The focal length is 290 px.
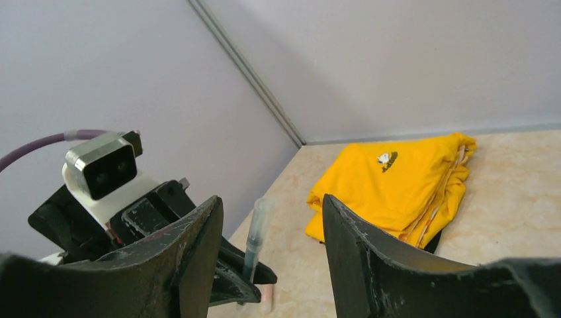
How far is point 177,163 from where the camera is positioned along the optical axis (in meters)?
0.820

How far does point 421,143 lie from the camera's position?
1.914 ft

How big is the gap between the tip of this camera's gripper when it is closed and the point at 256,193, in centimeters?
82.9

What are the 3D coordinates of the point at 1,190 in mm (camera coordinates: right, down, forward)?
(-601, 63, 609)

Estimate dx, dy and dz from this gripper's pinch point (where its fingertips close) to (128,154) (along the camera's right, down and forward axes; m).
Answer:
(-0.118, -0.026, 0.080)

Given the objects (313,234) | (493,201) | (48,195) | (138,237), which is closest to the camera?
(138,237)

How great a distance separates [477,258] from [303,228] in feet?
1.186

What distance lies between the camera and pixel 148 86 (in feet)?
2.546

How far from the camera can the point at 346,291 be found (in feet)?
0.323

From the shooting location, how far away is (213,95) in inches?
34.81

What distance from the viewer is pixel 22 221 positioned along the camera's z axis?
0.628 m

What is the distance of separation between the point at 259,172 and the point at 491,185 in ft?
2.156

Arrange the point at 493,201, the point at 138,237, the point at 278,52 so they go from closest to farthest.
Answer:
the point at 138,237, the point at 493,201, the point at 278,52

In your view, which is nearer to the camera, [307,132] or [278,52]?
[278,52]

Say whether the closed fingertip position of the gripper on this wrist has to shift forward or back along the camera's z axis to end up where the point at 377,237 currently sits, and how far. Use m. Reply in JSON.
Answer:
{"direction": "back", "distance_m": 0.058}

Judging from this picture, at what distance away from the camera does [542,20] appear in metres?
0.429

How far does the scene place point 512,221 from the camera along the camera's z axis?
41.9 centimetres

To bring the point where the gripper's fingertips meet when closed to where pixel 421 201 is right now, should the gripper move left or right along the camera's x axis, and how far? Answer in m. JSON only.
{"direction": "right", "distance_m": 0.241}

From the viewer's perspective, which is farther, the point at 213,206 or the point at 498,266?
the point at 213,206

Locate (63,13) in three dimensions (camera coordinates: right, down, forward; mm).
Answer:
(-513, -348, 669)

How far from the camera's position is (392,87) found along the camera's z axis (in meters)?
0.671

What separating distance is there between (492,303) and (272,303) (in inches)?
23.58

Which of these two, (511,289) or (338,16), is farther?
(338,16)

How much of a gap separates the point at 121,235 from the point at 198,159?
652mm

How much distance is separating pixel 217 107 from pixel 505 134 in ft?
2.385

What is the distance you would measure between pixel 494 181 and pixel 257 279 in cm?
47.3

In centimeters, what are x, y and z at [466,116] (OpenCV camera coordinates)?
(40.1, -9.5, 61.4)
